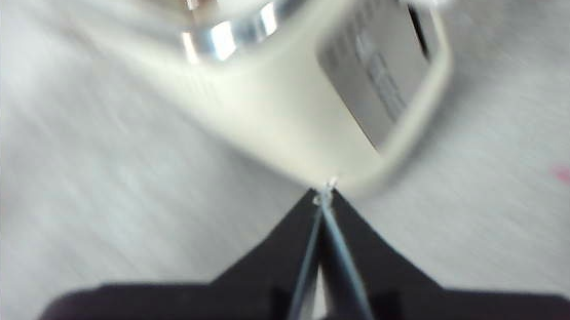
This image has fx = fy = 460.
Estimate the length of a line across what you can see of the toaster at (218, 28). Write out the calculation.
Actual span: about 24.0 cm
Edges: (73, 28), (443, 28)
Apparent span = 443 - 73 = 370 px
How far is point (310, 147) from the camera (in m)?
0.256
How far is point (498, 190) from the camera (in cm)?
30.1
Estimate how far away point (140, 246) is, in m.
0.386
